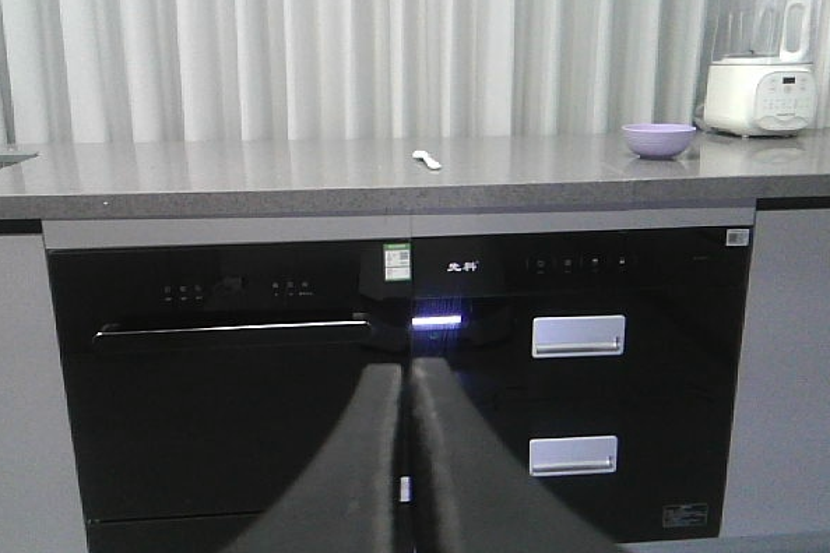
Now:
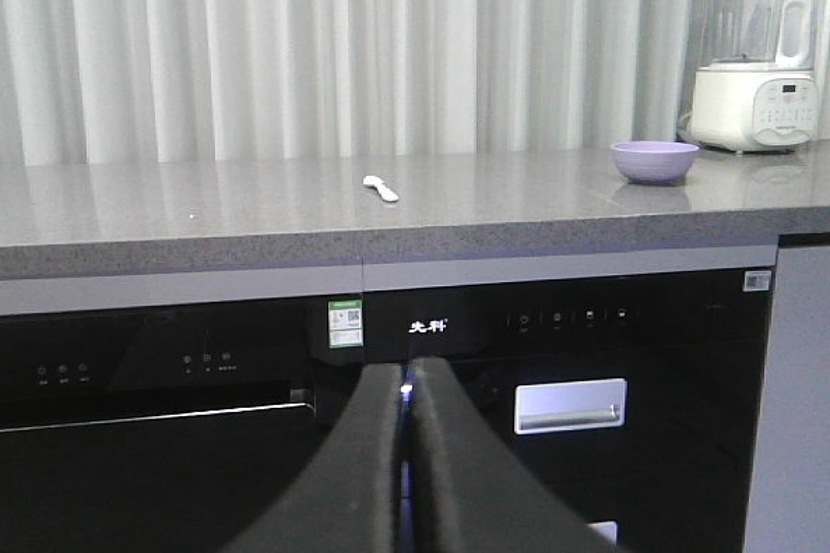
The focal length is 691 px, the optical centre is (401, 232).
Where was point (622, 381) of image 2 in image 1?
[622, 318]
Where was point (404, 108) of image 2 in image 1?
[449, 97]
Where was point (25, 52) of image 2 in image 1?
[136, 49]
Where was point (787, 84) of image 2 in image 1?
[787, 76]
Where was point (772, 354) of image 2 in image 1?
[750, 299]
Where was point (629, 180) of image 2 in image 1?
[638, 156]
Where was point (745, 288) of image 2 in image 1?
[727, 243]
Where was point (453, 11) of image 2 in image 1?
[493, 13]
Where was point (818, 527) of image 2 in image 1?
[795, 453]
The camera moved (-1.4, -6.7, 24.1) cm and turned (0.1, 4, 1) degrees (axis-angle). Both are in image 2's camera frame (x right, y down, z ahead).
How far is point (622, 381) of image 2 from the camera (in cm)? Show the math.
Match in image 1: (622, 318)
Lens distortion: small
Corrected for the turn = (622, 318) rotated by (-0.1, -4, -1) degrees = (571, 314)
Disparity in y = 314 − 381 = -67 px
Pixels from centre = 314 − 232 = 82 px
Depth = (focal length × move down − pixels from centre × move ahead) ÷ disparity = (691 × (-6.7) − 82 × 24.1) ÷ (-67) = (-4629.7 − 1976.2) ÷ (-67) = -6605.9 ÷ (-67) = 98.6 cm
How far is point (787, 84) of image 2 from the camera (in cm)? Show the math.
Match in image 1: (787, 76)
Lens distortion: small
Corrected for the turn = (787, 76) rotated by (-0.1, -4, -1) degrees = (723, 77)
Disparity in x = 723 − 787 = -64 px
Pixels from centre = 723 − 401 = 322 px
Depth = (focal length × move right − pixels from centre × move ahead) ÷ disparity = (691 × (-1.4) − 322 × 24.1) ÷ (-64) = (-967.4 − 7760.2) ÷ (-64) = -8727.6 ÷ (-64) = 136.4 cm
